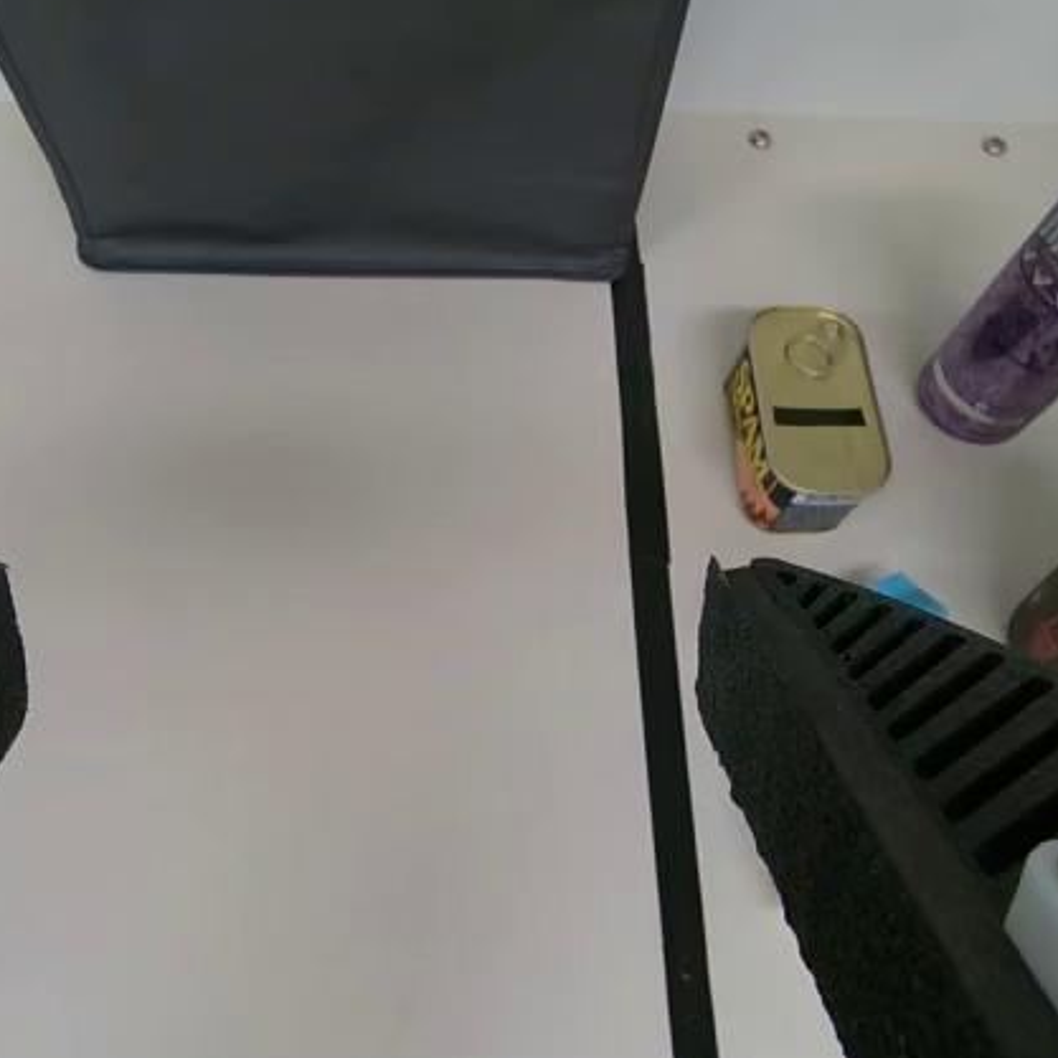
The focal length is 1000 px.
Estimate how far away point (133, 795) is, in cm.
42.5
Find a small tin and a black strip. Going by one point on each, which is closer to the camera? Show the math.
Small tin: at (813, 440), depth ≈ 45.1 cm
Black strip: at (638, 389), depth ≈ 51.6 cm
Compare the depths: 45.1 < 51.6
Closer: small tin
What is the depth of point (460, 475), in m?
0.493
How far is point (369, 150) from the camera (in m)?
0.469
